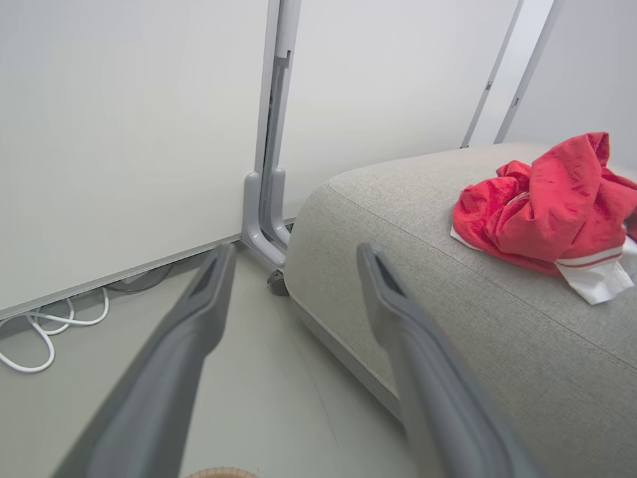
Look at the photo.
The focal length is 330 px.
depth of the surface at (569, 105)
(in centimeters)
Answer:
Close to 115.9 cm.
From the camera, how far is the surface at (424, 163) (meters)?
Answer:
It's 0.617 m away.
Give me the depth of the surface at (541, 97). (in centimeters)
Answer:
The surface at (541, 97) sits about 122.5 cm away.
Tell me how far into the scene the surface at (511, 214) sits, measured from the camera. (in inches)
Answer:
The depth is 14.4 in.
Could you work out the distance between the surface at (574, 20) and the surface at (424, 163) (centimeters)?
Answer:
Estimated: 102.7 cm.
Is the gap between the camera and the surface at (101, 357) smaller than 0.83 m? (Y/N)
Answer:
Y.
